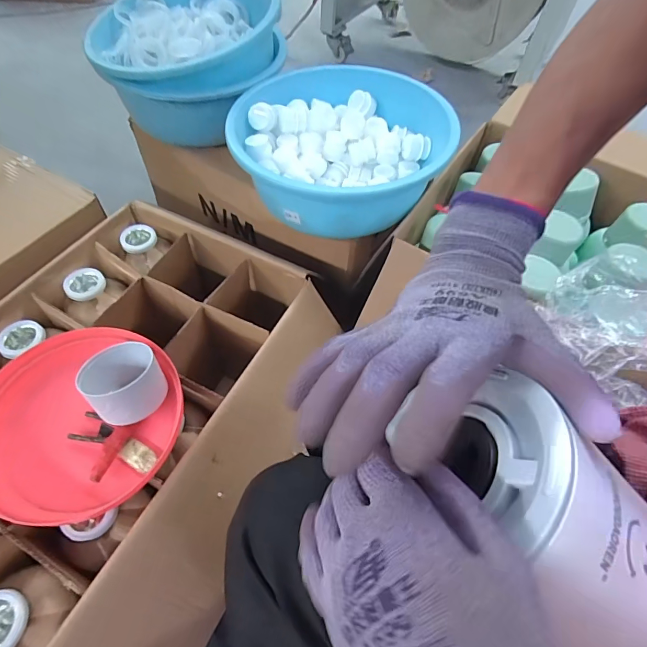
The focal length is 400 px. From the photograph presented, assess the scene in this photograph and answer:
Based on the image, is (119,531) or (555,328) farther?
(555,328)

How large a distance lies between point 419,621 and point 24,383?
51.4 centimetres

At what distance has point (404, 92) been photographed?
73.5cm

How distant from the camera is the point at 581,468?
17.8 centimetres

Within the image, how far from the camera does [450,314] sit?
0.686 ft

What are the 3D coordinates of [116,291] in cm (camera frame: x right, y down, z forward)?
(-33.9, -5.2, 64.9)

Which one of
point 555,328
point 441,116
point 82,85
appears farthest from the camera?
point 82,85

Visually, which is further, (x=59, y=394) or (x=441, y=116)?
(x=441, y=116)

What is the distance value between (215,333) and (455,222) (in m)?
0.470

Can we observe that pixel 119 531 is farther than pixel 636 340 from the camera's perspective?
No

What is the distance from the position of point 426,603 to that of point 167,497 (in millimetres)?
389

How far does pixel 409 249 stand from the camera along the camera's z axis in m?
0.603

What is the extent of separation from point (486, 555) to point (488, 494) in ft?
0.154

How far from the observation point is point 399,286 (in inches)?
24.08

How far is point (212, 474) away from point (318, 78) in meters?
0.683

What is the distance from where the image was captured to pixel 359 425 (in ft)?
0.537

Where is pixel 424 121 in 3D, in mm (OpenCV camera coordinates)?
(175, -351, 717)

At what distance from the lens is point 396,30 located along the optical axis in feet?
5.912

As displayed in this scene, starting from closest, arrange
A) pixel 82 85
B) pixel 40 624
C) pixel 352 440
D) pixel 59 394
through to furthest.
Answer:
1. pixel 352 440
2. pixel 40 624
3. pixel 59 394
4. pixel 82 85

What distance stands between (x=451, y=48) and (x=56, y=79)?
4.592ft

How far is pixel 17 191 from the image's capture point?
0.705 meters

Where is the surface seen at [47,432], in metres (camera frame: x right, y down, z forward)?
(-0.324, 0.128, 0.459)

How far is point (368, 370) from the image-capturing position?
180 mm
